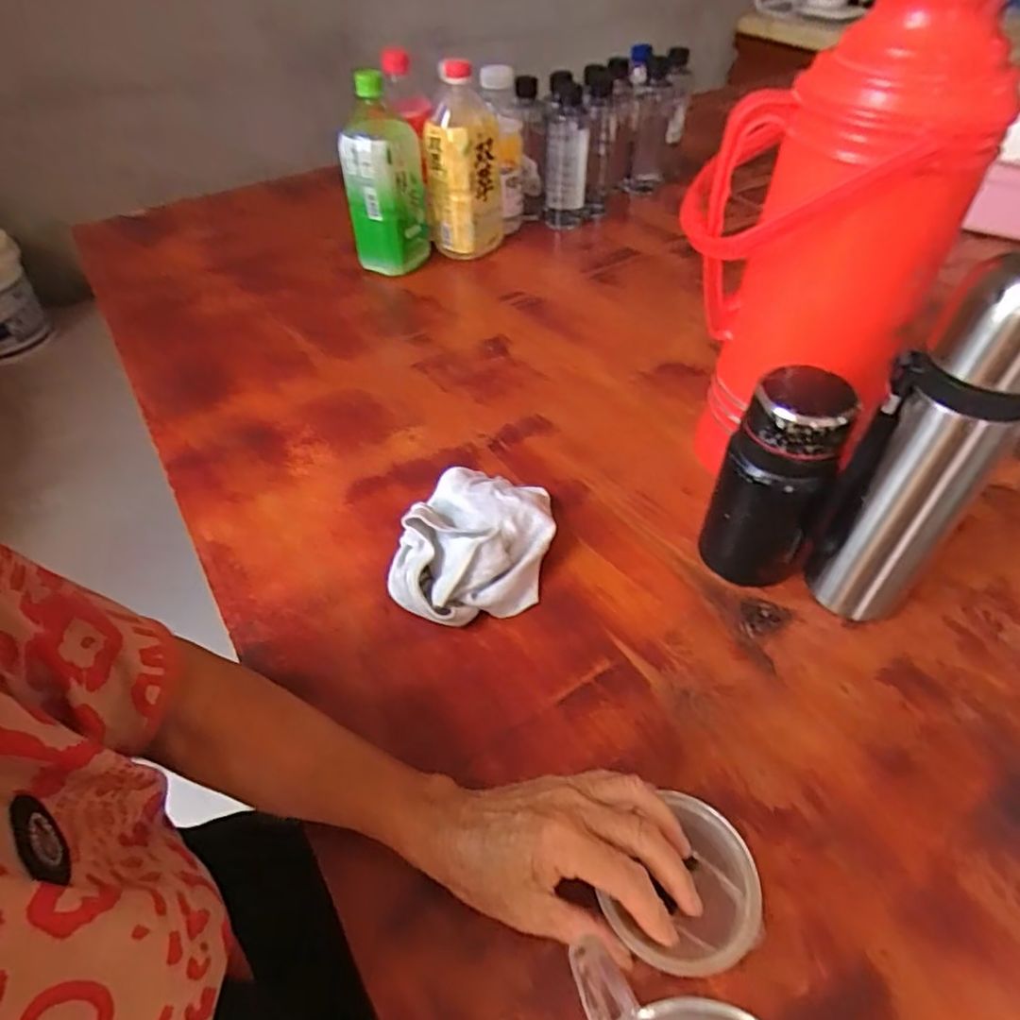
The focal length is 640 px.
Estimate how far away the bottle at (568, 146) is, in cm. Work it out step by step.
Edges: (569, 81), (563, 228)
Physical size ~ 21.2 cm
Size in pixels = sqrt((569 - 563)**2 + (228 - 81)**2) = 147 px
Distance = focal length * physical size / size in pixels = 640 * 21.2 / 147 = 92.3 cm
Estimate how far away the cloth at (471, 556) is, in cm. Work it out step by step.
Edges: (485, 473), (444, 626)
Physical size ~ 12.2 cm
Size in pixels = sqrt((485 - 444)**2 + (626 - 473)**2) = 158 px
Distance = focal length * physical size / size in pixels = 640 * 12.2 / 158 = 49.4 cm
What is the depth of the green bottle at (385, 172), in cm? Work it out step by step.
Edges: (365, 68), (399, 276)
Physical size ~ 26.5 cm
Size in pixels = sqrt((399 - 365)**2 + (276 - 68)**2) = 211 px
Distance = focal length * physical size / size in pixels = 640 * 26.5 / 211 = 80.4 cm
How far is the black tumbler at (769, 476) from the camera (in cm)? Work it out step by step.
Edges: (817, 367), (738, 586)
Physical size ~ 16.4 cm
Size in pixels = sqrt((817 - 738)**2 + (586 - 367)**2) = 233 px
Distance = focal length * physical size / size in pixels = 640 * 16.4 / 233 = 45.0 cm
